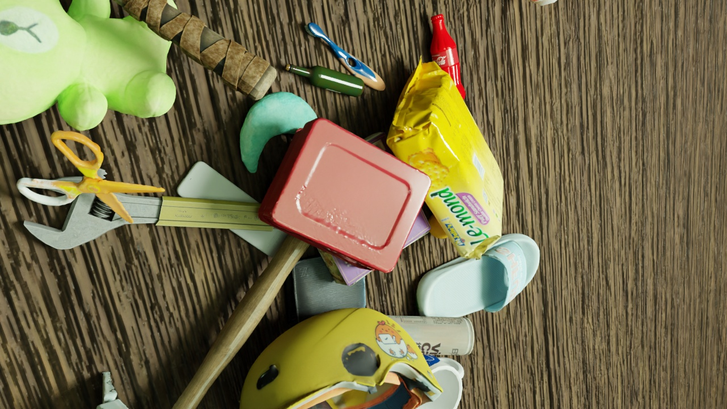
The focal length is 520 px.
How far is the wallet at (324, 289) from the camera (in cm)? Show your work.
Endpoints: (293, 289), (366, 289)
Physical span ≈ 9.5 cm
Apparent span = 366 − 293 = 73 px
Depth = focal length × physical span / apparent span = 520 × 9.5 / 73 = 67.7 cm
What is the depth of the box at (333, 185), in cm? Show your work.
Endpoints: (279, 165), (411, 229)
Physical span ≈ 16.4 cm
Apparent span = √((411 − 279)² + (229 − 165)²) = 147 px
Depth = focal length × physical span / apparent span = 520 × 16.4 / 147 = 58.0 cm
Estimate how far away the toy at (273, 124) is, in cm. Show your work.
Endpoints: (242, 161), (308, 103)
Physical span ≈ 10.3 cm
Apparent span = √((308 − 242)² + (161 − 103)²) = 88 px
Depth = focal length × physical span / apparent span = 520 × 10.3 / 88 = 60.9 cm
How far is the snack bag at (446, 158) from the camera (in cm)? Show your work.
Endpoints: (408, 80), (495, 241)
Physical span ≈ 24.4 cm
Apparent span = √((495 − 408)² + (241 − 80)²) = 183 px
Depth = focal length × physical span / apparent span = 520 × 24.4 / 183 = 69.3 cm
